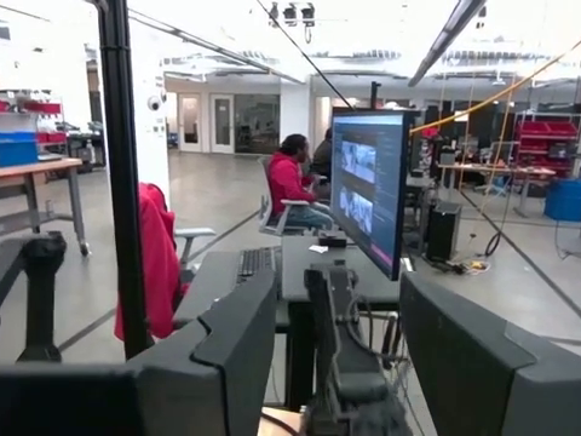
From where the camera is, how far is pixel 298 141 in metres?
3.56

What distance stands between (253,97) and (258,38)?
2.544 ft

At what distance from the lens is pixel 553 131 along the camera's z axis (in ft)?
18.02

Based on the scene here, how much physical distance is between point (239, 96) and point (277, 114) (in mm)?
597

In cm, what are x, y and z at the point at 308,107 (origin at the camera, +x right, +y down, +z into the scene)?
(25.3, -157.0, 556.4)

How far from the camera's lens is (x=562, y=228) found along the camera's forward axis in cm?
541.1

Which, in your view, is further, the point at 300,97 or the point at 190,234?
the point at 300,97

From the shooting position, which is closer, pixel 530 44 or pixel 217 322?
pixel 217 322

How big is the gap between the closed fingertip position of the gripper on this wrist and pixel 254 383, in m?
0.04

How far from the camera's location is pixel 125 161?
2.119 feet

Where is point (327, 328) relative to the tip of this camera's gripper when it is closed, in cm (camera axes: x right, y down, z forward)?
(4.2, 14.7, 47.9)

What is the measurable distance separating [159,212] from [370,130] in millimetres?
1143

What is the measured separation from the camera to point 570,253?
4507mm

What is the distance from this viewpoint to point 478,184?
6.21 m

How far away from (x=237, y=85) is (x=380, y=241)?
4.97 meters

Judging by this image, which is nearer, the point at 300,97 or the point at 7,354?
the point at 7,354

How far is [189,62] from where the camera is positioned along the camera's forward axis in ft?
17.77

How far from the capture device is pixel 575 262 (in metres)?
4.22

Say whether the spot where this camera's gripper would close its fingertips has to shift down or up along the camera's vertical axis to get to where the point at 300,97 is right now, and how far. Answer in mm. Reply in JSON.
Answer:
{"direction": "up", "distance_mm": 1719}

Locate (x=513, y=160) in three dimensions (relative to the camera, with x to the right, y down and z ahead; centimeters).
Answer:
(335.5, -86.4, 576.9)

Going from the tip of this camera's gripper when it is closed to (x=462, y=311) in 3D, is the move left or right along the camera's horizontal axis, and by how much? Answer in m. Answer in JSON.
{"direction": "right", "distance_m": 0.021}

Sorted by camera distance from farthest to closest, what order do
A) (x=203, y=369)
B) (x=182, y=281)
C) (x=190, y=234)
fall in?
(x=190, y=234) → (x=182, y=281) → (x=203, y=369)

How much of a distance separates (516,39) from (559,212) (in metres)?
2.60

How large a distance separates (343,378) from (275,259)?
109.1 cm

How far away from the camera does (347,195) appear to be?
1.38 m

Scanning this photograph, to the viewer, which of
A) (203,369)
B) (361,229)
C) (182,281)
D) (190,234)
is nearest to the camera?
(203,369)

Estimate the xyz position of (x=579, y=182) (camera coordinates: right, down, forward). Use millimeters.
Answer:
(4108, -509, 5420)
